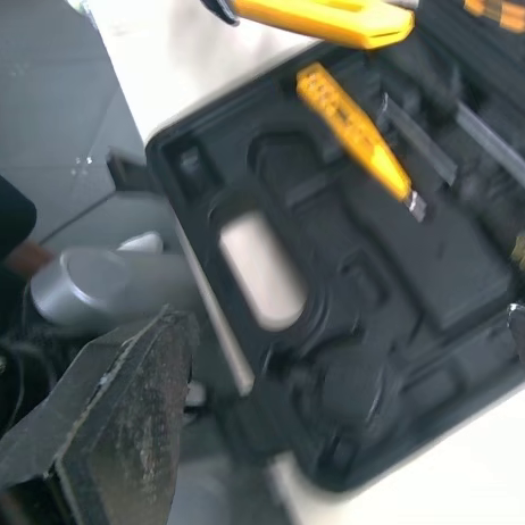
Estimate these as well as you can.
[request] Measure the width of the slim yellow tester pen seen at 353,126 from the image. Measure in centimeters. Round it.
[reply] I'd say 2 centimetres.
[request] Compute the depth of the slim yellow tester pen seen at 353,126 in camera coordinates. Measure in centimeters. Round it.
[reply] It's 25 centimetres away.
